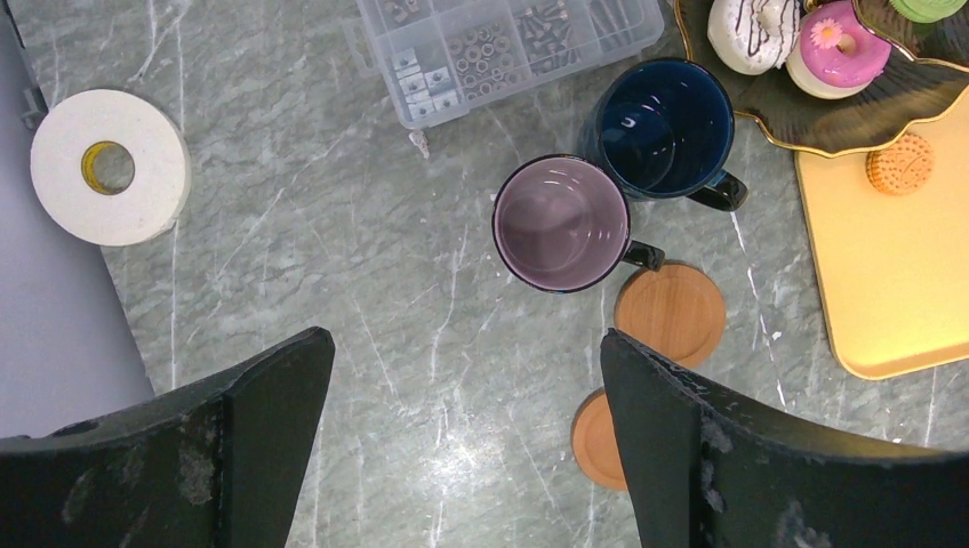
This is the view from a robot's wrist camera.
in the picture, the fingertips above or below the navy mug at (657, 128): below
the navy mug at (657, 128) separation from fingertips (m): 0.308
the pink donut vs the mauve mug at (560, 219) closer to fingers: mauve mug
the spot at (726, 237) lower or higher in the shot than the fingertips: higher
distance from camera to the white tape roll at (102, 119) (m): 0.381
